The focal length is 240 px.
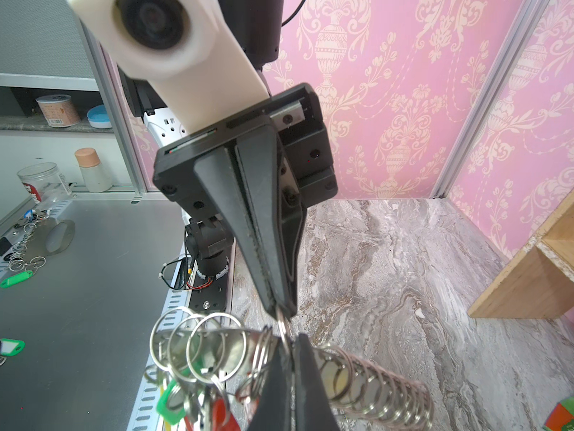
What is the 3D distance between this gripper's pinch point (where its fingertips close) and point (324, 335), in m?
0.403

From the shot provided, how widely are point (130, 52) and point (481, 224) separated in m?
0.936

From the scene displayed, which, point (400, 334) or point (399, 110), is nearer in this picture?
point (400, 334)

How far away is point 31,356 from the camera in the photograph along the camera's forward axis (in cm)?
40.4

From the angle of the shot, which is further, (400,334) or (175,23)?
(400,334)

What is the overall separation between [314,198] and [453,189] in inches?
34.97

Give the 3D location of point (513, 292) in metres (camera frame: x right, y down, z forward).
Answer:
(0.431, 0.136, 0.451)

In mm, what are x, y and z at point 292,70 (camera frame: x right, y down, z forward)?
(15, -352, 617)

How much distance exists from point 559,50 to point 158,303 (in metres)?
1.021

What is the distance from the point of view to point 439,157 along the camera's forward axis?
0.806m

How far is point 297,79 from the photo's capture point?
63.1cm

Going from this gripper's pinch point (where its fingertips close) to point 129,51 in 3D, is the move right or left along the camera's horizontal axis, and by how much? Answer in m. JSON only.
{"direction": "left", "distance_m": 0.057}

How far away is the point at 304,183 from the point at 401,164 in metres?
0.769

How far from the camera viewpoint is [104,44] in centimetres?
8.1

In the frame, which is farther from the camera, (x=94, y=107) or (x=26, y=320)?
(x=94, y=107)

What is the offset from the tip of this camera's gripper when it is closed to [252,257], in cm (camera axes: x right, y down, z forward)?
(-1.6, -3.2, 0.7)

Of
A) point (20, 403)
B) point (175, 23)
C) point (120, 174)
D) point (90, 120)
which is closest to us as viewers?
point (175, 23)

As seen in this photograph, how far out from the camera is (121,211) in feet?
2.230

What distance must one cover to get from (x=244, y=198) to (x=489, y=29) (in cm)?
84.6

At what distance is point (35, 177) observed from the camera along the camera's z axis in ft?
2.115

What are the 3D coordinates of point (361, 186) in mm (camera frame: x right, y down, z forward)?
(266, -98, 852)

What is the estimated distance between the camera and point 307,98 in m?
0.132

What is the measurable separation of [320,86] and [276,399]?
2.291 ft

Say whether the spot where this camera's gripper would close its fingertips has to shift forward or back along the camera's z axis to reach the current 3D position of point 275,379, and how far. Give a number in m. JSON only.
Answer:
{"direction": "back", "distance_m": 0.025}

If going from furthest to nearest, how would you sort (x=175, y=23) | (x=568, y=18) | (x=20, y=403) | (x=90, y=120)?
(x=90, y=120) > (x=568, y=18) > (x=20, y=403) > (x=175, y=23)

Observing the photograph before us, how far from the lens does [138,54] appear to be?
0.087 metres

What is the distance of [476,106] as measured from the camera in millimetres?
704
